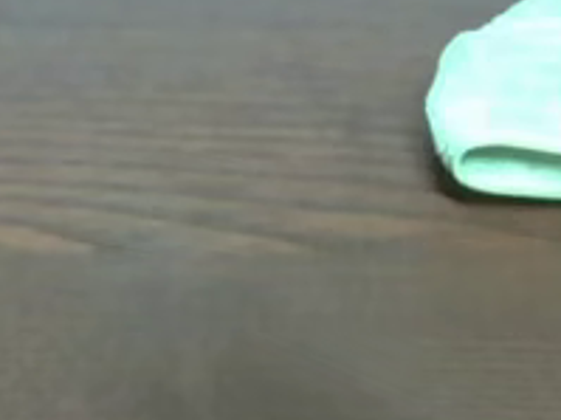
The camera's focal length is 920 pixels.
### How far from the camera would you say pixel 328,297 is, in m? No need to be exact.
approximately 0.30m

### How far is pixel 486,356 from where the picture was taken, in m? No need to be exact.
approximately 0.28m

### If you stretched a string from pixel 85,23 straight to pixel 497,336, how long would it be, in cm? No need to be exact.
approximately 24cm

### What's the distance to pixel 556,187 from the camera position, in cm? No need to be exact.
approximately 33cm

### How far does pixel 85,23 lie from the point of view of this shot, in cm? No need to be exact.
approximately 42cm

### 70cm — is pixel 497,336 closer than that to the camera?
yep

